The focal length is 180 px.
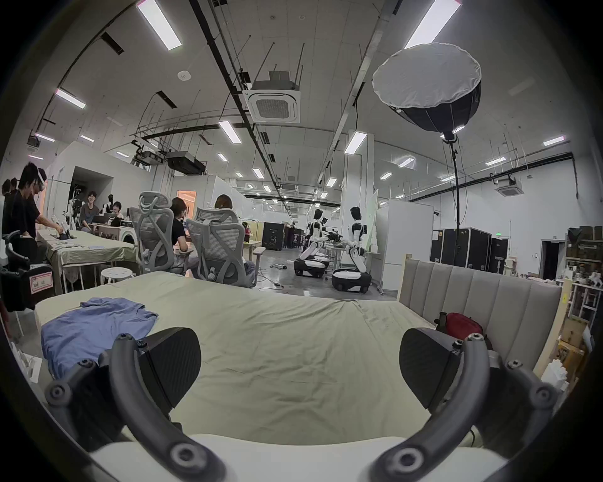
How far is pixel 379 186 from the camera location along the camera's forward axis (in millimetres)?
7951

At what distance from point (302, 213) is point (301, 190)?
122.8cm

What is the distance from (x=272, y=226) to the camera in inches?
331.09

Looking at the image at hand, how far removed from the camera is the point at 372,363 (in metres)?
0.51

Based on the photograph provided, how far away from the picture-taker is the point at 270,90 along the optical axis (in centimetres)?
228.1

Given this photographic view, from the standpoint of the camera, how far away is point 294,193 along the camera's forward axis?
28.808ft

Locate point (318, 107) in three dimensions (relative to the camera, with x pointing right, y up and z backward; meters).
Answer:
(0.554, 4.254, -4.642)

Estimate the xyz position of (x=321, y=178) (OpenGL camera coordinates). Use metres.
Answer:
(0.985, 3.060, -8.321)

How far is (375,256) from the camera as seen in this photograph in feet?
11.86

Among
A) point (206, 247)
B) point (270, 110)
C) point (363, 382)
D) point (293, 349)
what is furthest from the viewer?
point (270, 110)

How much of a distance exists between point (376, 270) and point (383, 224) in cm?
93.9

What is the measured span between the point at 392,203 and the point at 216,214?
2.98 metres

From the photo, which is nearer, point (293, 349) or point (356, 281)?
point (293, 349)

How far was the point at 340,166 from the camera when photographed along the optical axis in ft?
24.05

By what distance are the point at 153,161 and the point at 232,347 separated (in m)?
8.31

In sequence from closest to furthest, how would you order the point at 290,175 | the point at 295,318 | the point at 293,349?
the point at 293,349 < the point at 295,318 < the point at 290,175

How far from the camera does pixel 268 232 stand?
27.497 ft

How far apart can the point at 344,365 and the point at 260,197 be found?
8.47 m

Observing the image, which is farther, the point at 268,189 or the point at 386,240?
the point at 268,189

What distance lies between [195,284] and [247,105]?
3.27 metres

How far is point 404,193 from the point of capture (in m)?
8.15

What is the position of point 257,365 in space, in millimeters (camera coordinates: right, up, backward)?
(-137, -390, -462)

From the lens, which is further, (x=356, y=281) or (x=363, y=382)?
(x=356, y=281)
